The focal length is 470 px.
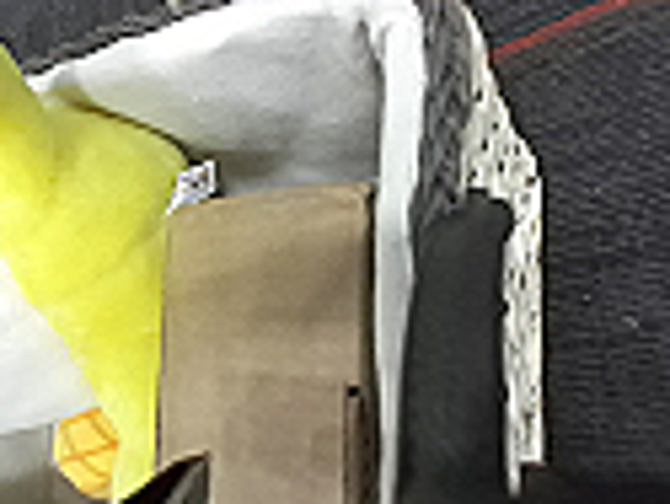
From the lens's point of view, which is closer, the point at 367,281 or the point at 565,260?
the point at 367,281

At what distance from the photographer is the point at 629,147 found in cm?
25.3

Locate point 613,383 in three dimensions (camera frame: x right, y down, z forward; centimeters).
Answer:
(13.3, 6.3, 23.9)

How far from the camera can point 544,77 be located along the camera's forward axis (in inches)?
10.86

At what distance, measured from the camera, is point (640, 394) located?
235mm

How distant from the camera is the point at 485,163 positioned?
0.516ft

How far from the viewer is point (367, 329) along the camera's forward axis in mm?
132

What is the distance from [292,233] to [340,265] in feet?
0.065

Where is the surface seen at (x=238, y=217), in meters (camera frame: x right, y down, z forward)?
(-0.032, -0.012, 0.154)

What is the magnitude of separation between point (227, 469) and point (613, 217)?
220mm

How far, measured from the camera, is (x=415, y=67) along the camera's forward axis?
11.5 centimetres

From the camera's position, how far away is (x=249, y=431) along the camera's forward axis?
0.139 metres

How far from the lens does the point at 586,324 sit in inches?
9.77

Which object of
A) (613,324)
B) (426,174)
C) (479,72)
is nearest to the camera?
(426,174)

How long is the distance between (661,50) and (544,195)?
0.088 meters

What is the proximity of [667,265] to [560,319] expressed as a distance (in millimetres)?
52

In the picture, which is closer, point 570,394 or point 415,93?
point 415,93

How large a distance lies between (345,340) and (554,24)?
0.245 metres

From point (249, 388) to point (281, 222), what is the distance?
0.052m

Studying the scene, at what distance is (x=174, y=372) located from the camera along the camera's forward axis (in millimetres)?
159

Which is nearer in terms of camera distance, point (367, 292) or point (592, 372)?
point (367, 292)

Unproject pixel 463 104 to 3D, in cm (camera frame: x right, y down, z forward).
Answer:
(3.3, -3.8, 12.5)

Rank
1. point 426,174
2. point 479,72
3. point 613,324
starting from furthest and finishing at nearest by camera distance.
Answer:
point 613,324, point 479,72, point 426,174
